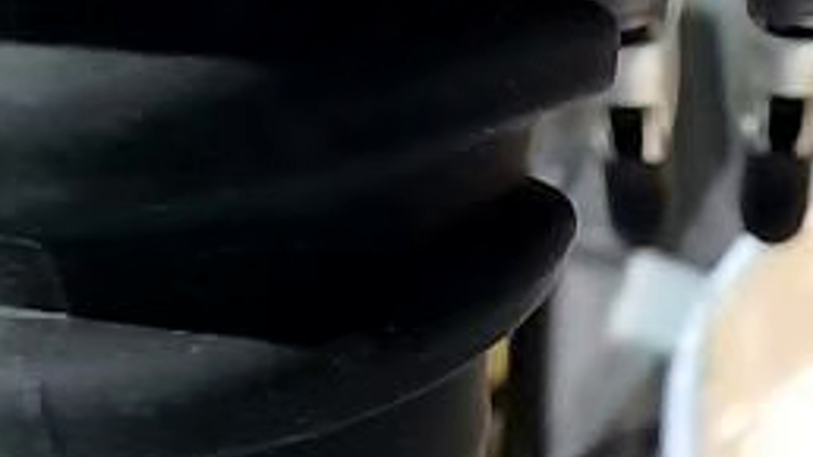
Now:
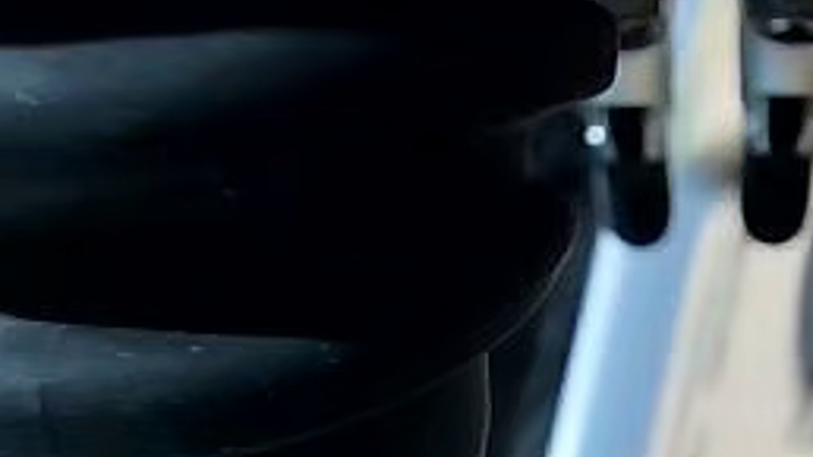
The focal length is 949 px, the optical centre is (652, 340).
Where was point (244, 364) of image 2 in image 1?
on the gripper
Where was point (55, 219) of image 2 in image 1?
on the gripper
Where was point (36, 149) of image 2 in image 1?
on the gripper
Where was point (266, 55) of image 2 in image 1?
on the gripper
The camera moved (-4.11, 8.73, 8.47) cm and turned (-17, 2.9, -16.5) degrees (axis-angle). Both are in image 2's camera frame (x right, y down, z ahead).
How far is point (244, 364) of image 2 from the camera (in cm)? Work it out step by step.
In image 1: it moves with the camera, so can't triangulate
Estimated depth: about 5.3 cm
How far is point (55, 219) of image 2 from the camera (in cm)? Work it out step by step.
In image 1: it moves with the camera, so can't triangulate
Estimated depth: about 4.6 cm
